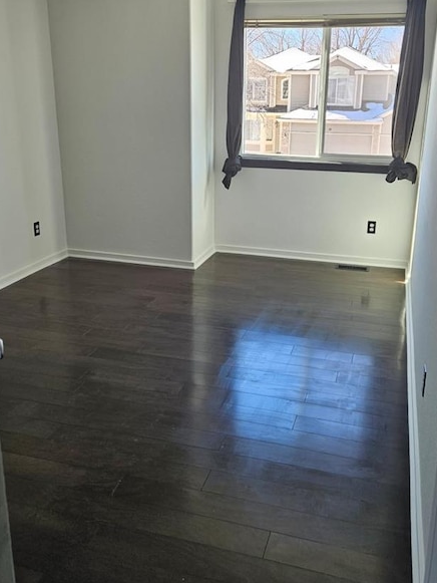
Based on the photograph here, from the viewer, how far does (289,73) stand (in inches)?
185

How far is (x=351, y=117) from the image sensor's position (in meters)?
4.66

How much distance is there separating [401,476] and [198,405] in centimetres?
99

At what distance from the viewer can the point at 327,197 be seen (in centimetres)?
487

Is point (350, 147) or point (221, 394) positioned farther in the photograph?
point (350, 147)

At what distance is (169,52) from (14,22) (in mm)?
1192

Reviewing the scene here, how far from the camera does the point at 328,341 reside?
3.39 meters

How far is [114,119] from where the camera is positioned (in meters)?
4.68

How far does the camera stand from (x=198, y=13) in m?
4.35

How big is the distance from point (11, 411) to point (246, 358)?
1261 mm

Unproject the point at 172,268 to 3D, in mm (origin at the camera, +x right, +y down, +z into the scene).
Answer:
(-405, -210, 4878)

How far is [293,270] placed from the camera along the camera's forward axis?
4811 millimetres

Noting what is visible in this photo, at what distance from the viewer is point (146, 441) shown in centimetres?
240

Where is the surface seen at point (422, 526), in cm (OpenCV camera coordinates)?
(64, 73, 168)

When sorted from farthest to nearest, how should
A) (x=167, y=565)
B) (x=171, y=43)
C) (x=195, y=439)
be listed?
(x=171, y=43)
(x=195, y=439)
(x=167, y=565)

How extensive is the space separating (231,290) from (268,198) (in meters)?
1.19

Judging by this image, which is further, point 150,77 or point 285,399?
point 150,77

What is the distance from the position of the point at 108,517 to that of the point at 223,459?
517 mm

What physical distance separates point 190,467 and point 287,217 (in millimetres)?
3225

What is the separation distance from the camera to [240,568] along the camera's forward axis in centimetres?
175

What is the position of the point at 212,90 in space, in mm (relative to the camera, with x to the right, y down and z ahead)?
(-48, -1822, 4852)

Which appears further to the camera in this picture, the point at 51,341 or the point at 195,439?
the point at 51,341

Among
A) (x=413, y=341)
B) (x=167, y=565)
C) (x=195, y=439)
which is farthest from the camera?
(x=413, y=341)
